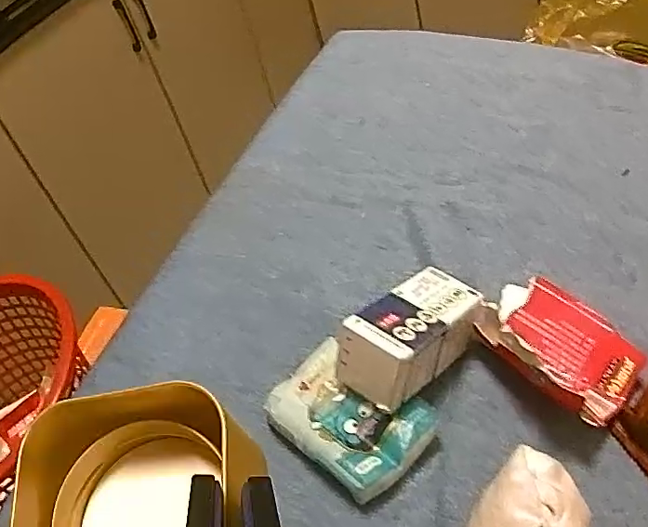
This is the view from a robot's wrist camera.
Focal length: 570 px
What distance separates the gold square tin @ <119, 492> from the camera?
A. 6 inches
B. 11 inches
A

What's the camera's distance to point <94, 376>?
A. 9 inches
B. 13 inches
B

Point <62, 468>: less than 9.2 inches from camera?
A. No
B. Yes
B

